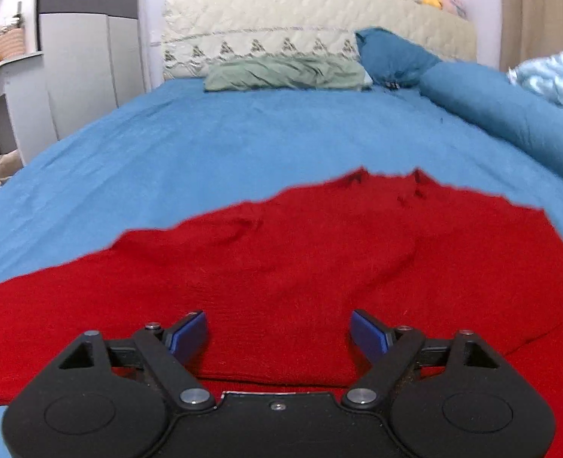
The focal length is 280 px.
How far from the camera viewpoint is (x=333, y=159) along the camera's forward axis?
346 millimetres

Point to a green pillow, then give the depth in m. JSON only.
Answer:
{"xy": [285, 75], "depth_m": 0.922}

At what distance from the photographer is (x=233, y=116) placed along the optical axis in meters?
0.55

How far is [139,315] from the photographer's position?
145 millimetres

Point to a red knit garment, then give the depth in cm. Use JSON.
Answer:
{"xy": [281, 261], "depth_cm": 18.3}

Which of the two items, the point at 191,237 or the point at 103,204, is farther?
the point at 103,204

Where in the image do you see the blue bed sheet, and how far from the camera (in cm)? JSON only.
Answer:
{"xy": [206, 139], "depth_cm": 42.2}

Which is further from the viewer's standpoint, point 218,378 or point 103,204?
point 103,204

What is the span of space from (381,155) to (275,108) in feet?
1.14

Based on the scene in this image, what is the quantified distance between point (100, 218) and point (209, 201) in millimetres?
116

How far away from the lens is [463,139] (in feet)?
1.64

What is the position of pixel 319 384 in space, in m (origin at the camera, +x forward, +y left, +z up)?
(0.114, -0.018, -0.071)

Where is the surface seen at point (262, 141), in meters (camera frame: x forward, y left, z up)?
(0.402, 0.028, 0.129)

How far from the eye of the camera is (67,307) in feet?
0.47

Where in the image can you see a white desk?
(1, 82)

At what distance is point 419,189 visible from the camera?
10.58 inches

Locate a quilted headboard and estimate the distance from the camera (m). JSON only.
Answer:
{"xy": [300, 33], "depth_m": 1.159}

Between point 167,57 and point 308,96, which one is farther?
point 167,57

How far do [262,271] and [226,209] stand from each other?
0.09 meters

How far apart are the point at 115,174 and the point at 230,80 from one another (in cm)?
75.4

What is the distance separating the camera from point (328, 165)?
0.33m

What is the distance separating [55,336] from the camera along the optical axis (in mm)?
124
